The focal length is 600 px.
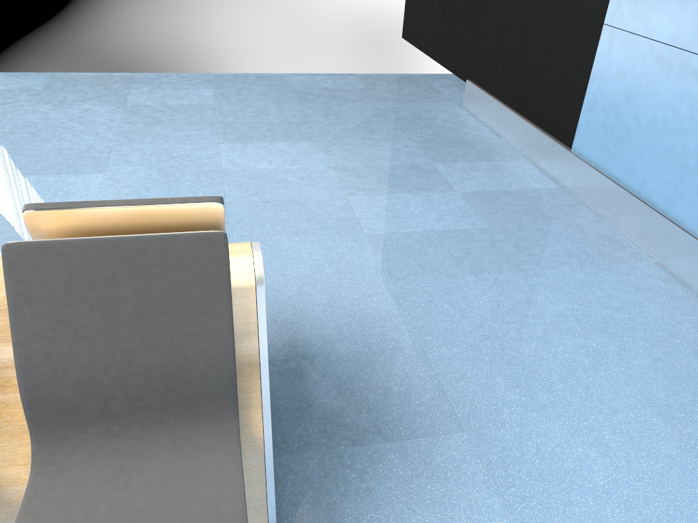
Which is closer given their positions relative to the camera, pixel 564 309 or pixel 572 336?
pixel 572 336

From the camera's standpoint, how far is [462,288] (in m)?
2.93

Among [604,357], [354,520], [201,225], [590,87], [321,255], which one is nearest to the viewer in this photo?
[201,225]

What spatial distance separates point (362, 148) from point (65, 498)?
351cm

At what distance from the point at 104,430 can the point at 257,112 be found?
400 cm

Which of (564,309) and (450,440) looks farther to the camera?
(564,309)

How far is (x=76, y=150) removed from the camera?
4171mm

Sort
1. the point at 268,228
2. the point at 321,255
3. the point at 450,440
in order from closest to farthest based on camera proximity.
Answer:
the point at 450,440 < the point at 321,255 < the point at 268,228

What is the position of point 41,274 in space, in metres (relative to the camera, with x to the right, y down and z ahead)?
(-0.69, 0.03, 1.35)

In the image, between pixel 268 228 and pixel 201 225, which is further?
pixel 268 228

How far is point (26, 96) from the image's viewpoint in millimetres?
5138

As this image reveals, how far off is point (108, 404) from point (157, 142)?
327 cm

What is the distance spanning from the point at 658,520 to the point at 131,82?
5448mm

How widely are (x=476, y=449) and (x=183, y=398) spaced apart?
3.49ft

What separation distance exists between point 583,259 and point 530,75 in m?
2.45

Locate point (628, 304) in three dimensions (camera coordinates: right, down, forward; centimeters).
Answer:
(134, 21, 289)

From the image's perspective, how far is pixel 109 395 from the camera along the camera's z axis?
1.44 m

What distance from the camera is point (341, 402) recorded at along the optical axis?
222 centimetres

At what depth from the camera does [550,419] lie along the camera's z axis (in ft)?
7.24

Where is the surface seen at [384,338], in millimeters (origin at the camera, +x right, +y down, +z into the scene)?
(149, 328, 2561)

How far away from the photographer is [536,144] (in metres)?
4.40

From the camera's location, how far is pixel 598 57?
3688mm

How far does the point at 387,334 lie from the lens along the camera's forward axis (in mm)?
2585
